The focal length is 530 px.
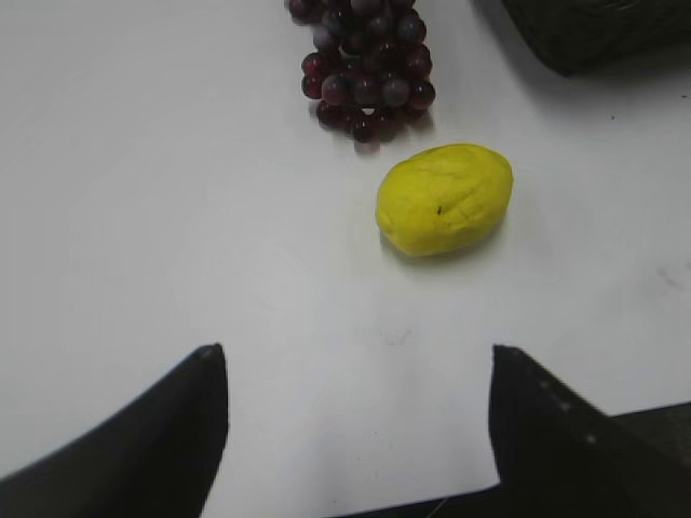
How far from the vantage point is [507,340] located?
29.3 centimetres

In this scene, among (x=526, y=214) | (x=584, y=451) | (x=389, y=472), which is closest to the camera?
(x=584, y=451)

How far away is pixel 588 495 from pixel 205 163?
0.301 meters

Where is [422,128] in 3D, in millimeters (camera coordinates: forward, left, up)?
(344, -50, 73)

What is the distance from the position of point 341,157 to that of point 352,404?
0.495 feet

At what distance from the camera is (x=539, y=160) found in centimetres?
33.5

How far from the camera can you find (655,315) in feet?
0.975

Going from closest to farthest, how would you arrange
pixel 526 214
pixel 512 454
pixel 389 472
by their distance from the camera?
pixel 512 454 → pixel 389 472 → pixel 526 214

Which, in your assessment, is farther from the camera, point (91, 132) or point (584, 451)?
point (91, 132)

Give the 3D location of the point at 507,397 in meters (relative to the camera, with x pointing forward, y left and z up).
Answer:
(0.106, -0.032, -0.031)

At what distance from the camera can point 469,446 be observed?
27.4 centimetres

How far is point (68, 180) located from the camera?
33.3 cm

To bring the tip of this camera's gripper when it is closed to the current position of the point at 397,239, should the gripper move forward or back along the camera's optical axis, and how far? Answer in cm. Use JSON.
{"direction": "forward", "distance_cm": 16.0}

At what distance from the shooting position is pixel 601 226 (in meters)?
0.318

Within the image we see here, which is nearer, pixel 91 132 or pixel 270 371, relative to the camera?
pixel 270 371

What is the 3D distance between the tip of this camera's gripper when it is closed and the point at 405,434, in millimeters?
172

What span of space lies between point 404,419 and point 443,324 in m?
0.055

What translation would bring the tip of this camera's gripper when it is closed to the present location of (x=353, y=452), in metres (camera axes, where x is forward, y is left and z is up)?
(0.153, -0.001, -0.073)

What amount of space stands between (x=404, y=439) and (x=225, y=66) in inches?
10.37

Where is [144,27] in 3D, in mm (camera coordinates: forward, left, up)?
(375, 141, 150)

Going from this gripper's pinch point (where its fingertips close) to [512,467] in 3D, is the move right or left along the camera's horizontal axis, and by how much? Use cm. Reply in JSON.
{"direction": "right", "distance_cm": 3.0}

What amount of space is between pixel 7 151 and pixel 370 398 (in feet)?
0.899

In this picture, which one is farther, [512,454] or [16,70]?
[16,70]

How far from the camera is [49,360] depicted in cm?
29.2

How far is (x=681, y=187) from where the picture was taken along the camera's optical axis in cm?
32.8

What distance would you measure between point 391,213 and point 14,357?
0.722 feet

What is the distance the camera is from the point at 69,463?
0.074 meters
